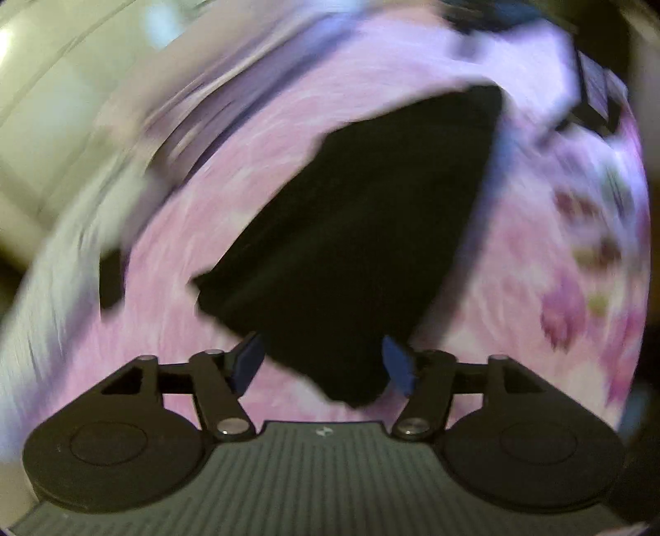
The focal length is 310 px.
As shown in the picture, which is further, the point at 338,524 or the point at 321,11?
the point at 321,11

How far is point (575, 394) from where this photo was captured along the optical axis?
0.160 m

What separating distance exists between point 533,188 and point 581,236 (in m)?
0.069

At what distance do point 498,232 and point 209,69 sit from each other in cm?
68.5

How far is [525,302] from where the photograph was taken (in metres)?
0.210

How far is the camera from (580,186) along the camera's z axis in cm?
21.1

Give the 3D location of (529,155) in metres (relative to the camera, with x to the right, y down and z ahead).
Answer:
(0.216, -0.125, 0.257)

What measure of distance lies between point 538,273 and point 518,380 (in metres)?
0.182

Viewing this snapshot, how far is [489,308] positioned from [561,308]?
6.4 centimetres

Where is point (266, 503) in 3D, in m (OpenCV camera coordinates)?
(-0.011, 0.042, 0.044)

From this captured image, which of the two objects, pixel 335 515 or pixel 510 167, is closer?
pixel 335 515

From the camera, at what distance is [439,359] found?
0.095 meters

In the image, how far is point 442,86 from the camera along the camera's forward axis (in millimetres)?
396

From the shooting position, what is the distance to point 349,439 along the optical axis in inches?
2.47

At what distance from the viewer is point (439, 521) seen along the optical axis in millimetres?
37

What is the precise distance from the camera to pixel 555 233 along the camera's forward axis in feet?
0.710

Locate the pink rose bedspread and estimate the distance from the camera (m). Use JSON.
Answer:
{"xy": [536, 267], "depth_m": 0.216}

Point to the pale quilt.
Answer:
[53,297]

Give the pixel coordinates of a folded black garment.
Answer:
(354, 247)

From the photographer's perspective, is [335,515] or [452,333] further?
[452,333]
